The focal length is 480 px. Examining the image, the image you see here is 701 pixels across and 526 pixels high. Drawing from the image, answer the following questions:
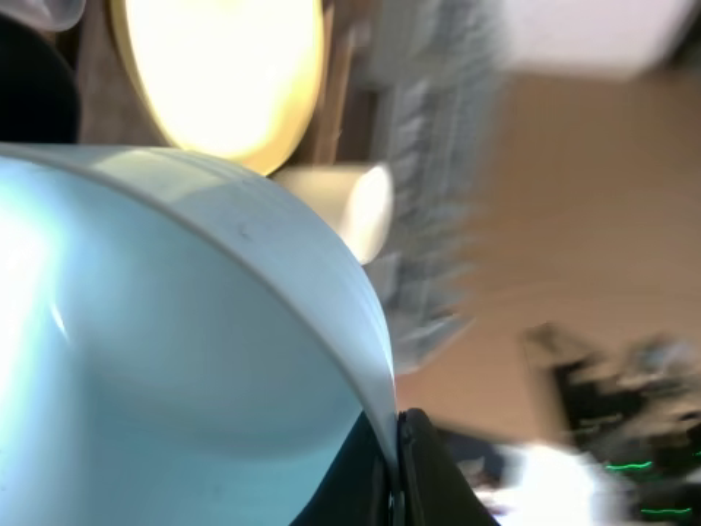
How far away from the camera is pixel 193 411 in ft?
0.509

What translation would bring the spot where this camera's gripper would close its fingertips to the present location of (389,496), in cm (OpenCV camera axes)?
(-0.1, -0.1, -2.9)

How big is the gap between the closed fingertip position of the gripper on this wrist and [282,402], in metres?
0.061

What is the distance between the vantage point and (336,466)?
7.1 cm

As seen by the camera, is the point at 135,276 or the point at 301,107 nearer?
the point at 135,276

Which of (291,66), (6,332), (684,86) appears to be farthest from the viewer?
(684,86)

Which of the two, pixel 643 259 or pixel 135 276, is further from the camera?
pixel 643 259

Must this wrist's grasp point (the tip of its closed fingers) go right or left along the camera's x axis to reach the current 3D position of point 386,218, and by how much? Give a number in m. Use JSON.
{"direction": "right", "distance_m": 0.026}

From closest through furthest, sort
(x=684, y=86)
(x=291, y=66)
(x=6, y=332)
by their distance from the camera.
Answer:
(x=6, y=332)
(x=291, y=66)
(x=684, y=86)

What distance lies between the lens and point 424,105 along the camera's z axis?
507mm

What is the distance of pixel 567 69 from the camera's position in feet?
3.115

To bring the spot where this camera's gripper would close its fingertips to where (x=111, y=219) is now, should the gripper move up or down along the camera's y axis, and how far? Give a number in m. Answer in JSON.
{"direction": "up", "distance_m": 0.045}

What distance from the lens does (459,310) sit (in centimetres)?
105.1

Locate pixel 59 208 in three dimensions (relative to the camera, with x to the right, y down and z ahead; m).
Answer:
(-0.074, -0.014, 0.126)

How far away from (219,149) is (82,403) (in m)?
0.217

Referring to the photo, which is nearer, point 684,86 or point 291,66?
point 291,66

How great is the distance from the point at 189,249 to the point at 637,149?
100.9cm

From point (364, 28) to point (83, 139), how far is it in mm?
357

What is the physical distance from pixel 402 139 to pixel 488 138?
569mm

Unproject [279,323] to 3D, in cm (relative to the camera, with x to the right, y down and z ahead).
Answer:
(-2.0, 1.8, 14.0)

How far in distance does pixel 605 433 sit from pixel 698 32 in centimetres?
74.3

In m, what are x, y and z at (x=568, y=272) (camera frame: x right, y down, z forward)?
(0.457, 0.020, 0.960)

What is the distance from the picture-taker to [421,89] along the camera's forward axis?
0.506 m

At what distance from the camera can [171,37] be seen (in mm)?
275

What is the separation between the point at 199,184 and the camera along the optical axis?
87 millimetres

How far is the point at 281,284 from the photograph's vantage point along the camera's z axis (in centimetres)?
7.6

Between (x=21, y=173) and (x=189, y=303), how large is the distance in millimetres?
52
